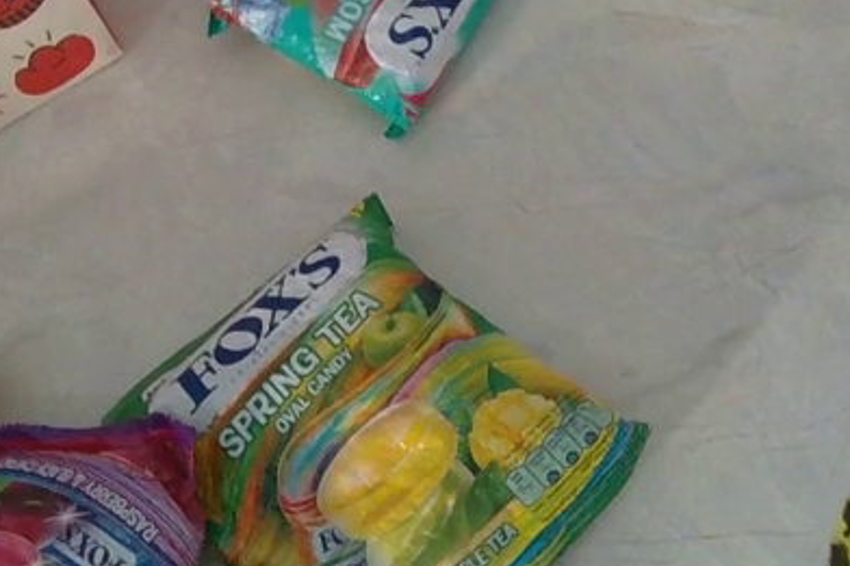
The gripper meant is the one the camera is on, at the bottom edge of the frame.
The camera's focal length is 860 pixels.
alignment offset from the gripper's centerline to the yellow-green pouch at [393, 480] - 0.1 inches to the left, 4.7 inches down
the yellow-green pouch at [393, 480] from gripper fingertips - 7.2 inches
